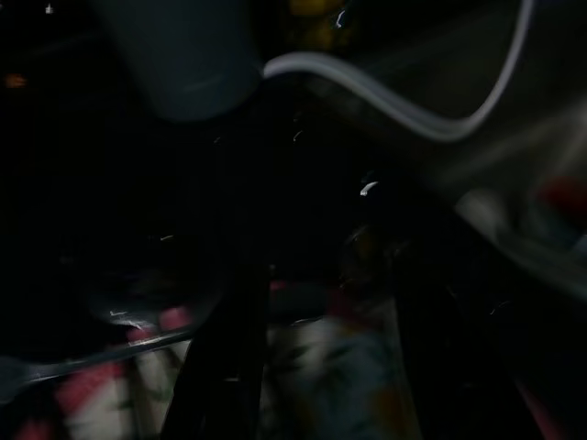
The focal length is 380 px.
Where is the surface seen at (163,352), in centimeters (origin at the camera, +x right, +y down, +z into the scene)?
(-6.0, 6.1, 17.0)

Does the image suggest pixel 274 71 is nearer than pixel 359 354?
No

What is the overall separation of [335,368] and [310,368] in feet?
0.035

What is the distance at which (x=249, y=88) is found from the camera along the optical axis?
0.325 metres

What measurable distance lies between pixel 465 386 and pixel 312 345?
4.23 inches

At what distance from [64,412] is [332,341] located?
117 millimetres

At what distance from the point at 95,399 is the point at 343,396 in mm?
106

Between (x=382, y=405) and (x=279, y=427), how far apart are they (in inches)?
1.61

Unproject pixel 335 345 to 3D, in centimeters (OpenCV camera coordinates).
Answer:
(1.7, 5.6, 16.4)

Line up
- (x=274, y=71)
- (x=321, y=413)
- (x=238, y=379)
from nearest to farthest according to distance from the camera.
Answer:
(x=238, y=379) < (x=321, y=413) < (x=274, y=71)

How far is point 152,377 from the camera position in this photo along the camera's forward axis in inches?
6.49

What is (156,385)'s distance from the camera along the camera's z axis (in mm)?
163

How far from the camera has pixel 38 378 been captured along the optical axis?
0.162 m

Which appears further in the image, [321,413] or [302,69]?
[302,69]

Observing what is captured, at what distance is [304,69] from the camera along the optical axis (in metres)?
0.360

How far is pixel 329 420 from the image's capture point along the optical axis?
145 millimetres

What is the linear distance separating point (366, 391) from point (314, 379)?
22 millimetres

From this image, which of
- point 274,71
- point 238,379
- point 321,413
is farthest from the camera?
point 274,71

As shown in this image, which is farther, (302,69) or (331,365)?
(302,69)

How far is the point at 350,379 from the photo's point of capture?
6.08 inches

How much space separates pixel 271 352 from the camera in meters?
0.164

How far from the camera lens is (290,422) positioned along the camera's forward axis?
5.75 inches

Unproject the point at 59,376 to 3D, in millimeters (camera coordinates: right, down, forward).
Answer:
(-104, 70, 163)
